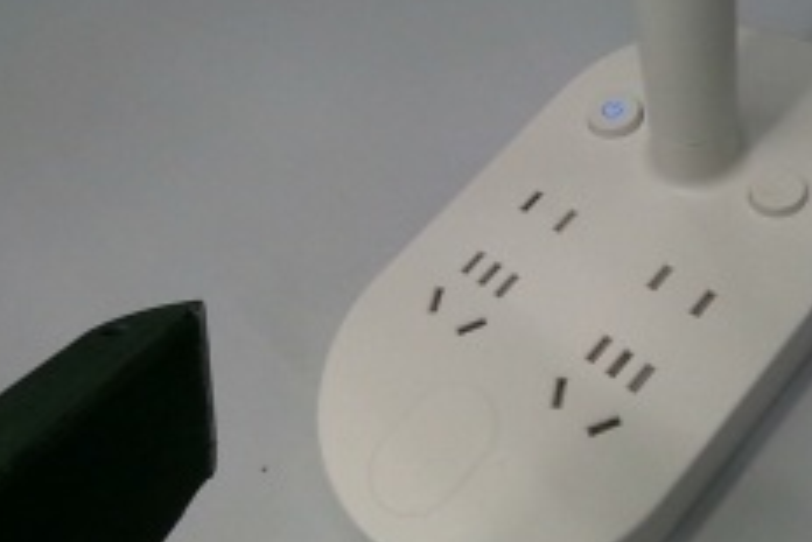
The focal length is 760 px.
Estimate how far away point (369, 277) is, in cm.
25.2
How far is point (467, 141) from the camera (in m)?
0.272
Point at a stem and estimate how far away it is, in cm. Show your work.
Location: (677, 8)
Endpoints: (637, 18), (735, 14)
Span in pixels = √((735 − 637)² + (18 − 14)²) = 98 px
True span ≈ 2.0 cm
Depth = focal length × true span ÷ span in pixels = 760 × 2.0 ÷ 98 = 15.5 cm
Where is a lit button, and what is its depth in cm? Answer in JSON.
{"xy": [610, 113], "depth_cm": 21.8}
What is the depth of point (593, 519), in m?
0.163
